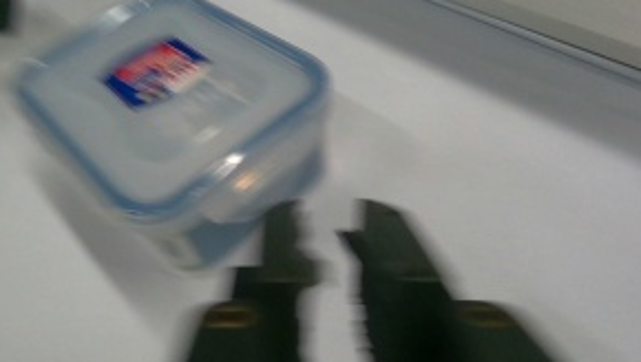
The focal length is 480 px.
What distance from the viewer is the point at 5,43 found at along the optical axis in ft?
1.027

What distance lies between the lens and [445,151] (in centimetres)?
21.7

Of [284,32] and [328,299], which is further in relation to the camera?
[284,32]

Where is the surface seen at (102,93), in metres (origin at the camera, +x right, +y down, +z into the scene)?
(-0.084, -0.034, 0.182)

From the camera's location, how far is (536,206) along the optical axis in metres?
0.195

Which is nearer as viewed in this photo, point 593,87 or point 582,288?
point 582,288

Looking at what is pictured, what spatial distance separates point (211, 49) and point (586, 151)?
0.529ft

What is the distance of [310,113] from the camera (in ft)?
0.548

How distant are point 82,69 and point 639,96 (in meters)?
0.243

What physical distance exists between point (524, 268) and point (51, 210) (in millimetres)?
205

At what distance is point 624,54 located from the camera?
232mm

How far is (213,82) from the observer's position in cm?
18.0

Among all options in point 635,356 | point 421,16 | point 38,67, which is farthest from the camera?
point 421,16

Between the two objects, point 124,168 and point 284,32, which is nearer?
point 124,168

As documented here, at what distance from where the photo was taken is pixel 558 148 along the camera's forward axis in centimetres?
21.2

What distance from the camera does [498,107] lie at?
23.1cm

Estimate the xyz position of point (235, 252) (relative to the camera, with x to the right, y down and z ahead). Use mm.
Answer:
(-35, 29, 192)

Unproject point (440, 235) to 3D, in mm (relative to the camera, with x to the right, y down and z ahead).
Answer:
(47, 21, 190)

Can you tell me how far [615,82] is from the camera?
0.766ft

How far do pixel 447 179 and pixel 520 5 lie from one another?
11.6 cm

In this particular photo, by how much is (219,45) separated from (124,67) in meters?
0.039

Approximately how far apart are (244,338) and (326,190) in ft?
0.476

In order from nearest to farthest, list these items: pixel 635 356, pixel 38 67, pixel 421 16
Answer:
pixel 635 356 < pixel 38 67 < pixel 421 16
